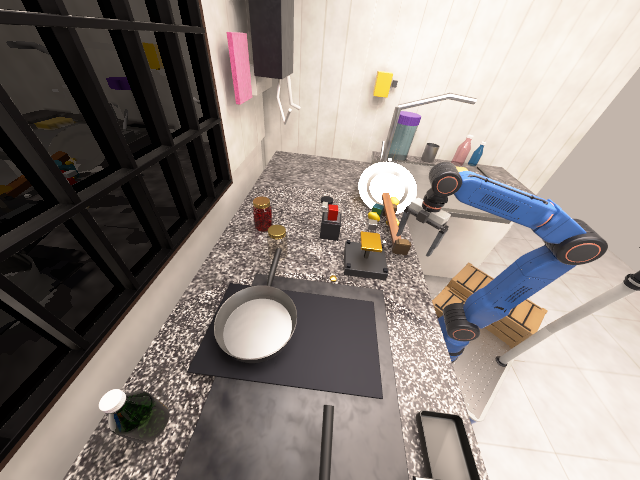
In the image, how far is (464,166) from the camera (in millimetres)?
1837

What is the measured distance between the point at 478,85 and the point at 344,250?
164.8 cm

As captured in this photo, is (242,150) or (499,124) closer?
(242,150)

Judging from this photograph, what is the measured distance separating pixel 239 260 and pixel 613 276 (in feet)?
12.222

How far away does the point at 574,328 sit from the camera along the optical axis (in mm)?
1889

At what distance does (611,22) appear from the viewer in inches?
53.63

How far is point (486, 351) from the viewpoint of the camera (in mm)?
1392

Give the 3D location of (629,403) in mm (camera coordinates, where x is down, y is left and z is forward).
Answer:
(1063, -2013, 1497)

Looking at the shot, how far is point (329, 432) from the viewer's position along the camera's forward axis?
436 millimetres

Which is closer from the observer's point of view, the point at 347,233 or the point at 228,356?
the point at 228,356

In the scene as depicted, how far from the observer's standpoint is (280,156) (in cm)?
165.9

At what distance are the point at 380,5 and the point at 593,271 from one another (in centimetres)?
325.7

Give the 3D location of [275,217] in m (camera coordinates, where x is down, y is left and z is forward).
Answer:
(-0.109, 0.215, 1.111)

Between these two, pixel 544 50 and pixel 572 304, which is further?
pixel 572 304

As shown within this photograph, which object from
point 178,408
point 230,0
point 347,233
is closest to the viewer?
point 178,408

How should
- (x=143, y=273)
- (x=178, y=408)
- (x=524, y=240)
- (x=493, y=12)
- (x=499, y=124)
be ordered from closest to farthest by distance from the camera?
1. (x=178, y=408)
2. (x=143, y=273)
3. (x=493, y=12)
4. (x=499, y=124)
5. (x=524, y=240)

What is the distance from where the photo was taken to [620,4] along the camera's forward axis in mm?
1314

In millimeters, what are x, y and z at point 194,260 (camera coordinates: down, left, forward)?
(106, 649, 1189)

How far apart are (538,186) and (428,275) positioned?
122.7cm

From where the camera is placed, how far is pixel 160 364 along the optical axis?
0.596m

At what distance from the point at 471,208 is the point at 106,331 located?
64.18 inches

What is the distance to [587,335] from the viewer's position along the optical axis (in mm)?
1850

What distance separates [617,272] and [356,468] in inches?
145.55
